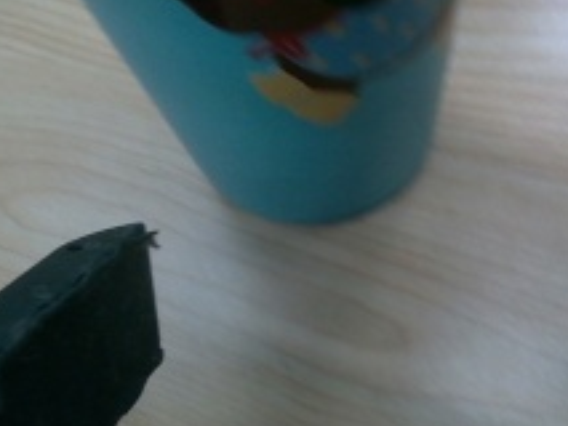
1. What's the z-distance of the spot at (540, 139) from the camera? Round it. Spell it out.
fifteen centimetres
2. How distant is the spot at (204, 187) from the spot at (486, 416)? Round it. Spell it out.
nine centimetres
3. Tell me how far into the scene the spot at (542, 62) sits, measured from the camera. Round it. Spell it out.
sixteen centimetres
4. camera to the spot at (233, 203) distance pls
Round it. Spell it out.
sixteen centimetres
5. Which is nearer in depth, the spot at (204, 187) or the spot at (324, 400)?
the spot at (324, 400)
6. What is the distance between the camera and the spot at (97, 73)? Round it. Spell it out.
twenty centimetres
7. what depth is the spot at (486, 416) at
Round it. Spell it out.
twelve centimetres
